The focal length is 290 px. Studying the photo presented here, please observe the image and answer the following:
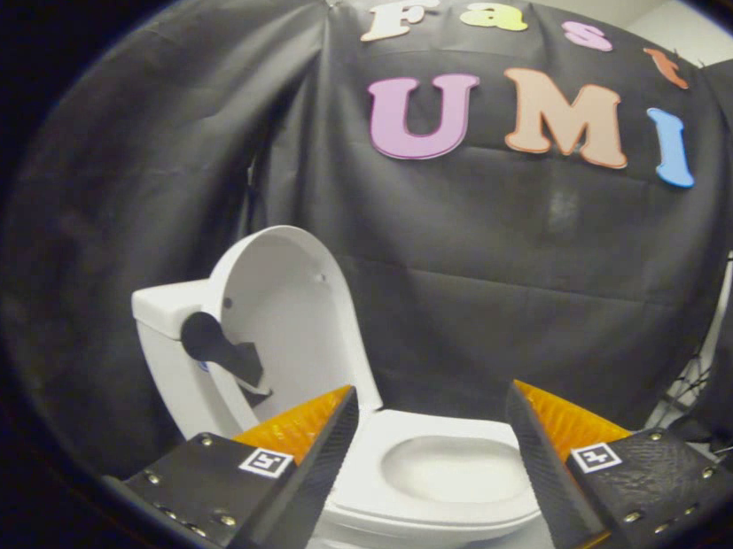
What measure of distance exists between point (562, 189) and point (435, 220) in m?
0.334

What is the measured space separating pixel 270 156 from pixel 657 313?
1.260m

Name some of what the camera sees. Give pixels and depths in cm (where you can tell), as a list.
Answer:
- white toilet lid (286, 304)
- tank (167, 304)
- open bowl (455, 472): 37.1 cm

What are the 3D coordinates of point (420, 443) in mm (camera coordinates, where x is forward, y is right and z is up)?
(418, 75, -335)

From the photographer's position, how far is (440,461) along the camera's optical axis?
0.396 m

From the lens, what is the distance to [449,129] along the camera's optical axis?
0.626 m

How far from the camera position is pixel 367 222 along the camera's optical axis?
73.9cm

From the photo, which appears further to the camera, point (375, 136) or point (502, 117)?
point (375, 136)

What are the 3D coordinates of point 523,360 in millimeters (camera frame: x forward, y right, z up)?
(641, 395, -261)

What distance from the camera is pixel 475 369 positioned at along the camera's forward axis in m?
0.690

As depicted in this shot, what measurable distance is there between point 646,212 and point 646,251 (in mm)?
125

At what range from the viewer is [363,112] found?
710mm

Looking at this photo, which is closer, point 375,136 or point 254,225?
point 375,136

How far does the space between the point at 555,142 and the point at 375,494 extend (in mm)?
942

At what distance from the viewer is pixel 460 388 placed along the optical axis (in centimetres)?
71.3

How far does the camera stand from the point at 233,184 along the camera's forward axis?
0.774m

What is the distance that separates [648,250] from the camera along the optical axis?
0.489 metres
